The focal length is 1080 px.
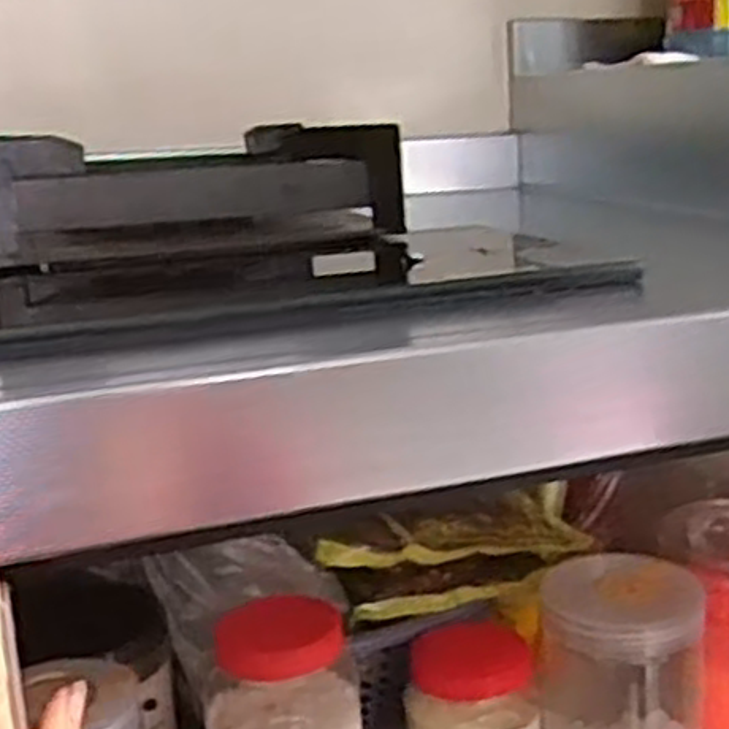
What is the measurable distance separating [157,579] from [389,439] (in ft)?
1.524

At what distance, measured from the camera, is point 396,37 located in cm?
95.7

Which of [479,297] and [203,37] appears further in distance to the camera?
[203,37]

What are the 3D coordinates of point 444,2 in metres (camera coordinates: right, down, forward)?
(0.071, -0.319, 0.941)

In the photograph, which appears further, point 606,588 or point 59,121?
point 59,121

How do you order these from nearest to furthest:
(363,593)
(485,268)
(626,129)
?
(485,268), (363,593), (626,129)

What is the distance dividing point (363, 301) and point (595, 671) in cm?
25.1

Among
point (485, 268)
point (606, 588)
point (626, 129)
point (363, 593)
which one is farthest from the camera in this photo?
point (626, 129)

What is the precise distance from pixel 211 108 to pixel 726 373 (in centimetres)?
59.4

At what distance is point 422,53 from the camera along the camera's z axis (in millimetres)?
961

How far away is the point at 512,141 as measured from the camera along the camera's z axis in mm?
964

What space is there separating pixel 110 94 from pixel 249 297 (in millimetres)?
436

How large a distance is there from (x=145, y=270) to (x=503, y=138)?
0.491 metres

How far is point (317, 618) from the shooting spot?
0.619m

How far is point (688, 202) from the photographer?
0.818 meters

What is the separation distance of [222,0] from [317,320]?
1.528ft

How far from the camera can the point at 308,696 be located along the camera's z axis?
24.39 inches

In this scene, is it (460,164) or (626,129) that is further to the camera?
(460,164)

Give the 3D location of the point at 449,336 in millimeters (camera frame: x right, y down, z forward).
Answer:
(46, -15, 579)

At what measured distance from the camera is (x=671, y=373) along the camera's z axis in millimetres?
1116

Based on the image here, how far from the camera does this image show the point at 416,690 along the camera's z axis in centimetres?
64.9

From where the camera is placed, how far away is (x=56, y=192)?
0.538 meters

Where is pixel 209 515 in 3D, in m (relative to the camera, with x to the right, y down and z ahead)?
(-0.111, 0.110, 0.794)
